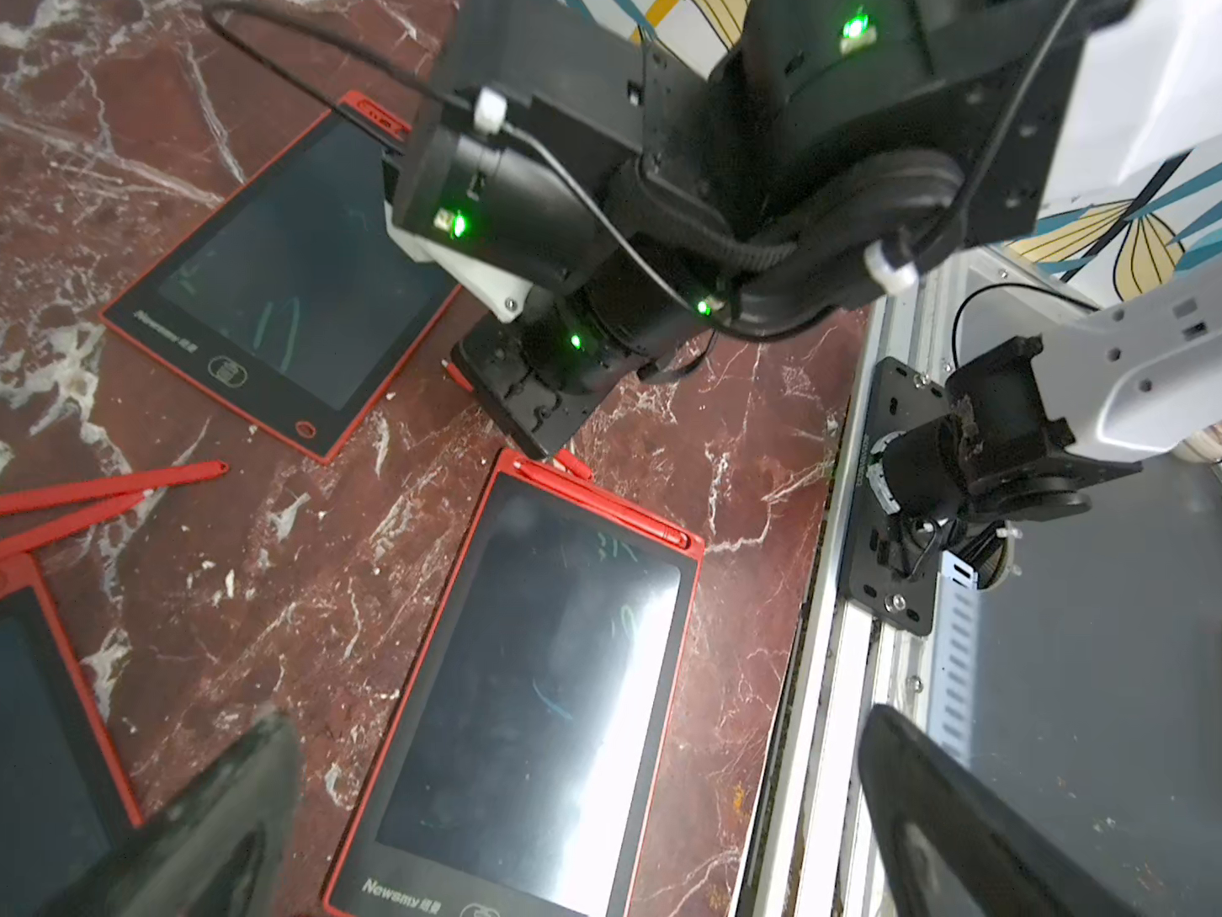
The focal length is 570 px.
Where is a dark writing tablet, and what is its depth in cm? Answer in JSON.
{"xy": [509, 788], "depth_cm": 28.9}
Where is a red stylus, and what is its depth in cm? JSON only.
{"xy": [195, 472], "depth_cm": 29.7}
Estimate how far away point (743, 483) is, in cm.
39.9
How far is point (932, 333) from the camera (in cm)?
51.2
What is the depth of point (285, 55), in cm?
40.7
